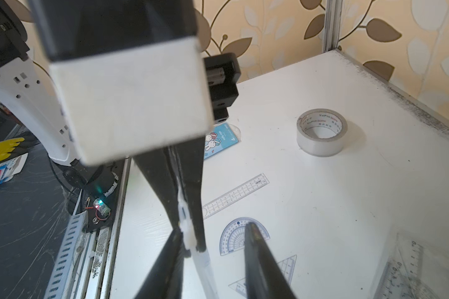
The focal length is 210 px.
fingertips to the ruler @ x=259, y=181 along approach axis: 28 centimeters
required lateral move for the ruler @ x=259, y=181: right
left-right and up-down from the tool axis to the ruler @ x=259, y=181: right by 10 centimeters, down by 22 centimeters
